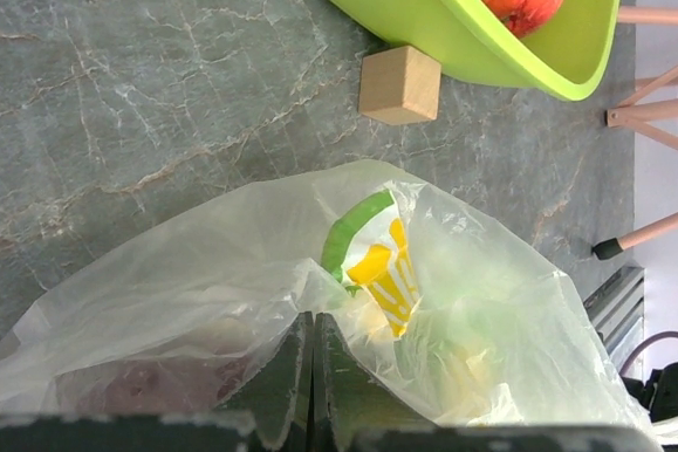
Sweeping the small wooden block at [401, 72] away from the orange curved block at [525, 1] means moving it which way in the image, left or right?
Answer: left
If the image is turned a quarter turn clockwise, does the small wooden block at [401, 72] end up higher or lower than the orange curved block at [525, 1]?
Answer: higher
